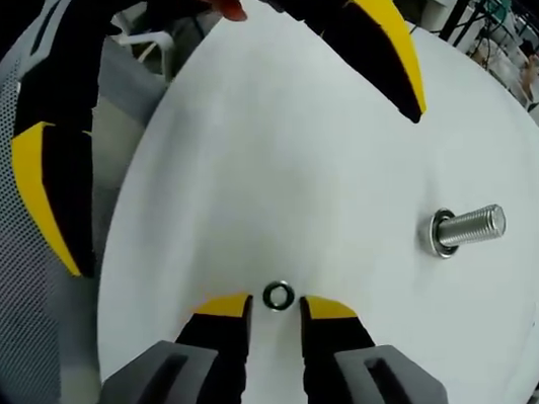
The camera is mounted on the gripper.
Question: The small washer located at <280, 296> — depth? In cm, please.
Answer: ~12.3 cm.

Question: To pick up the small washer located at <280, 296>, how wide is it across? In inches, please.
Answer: ~0.8 in.

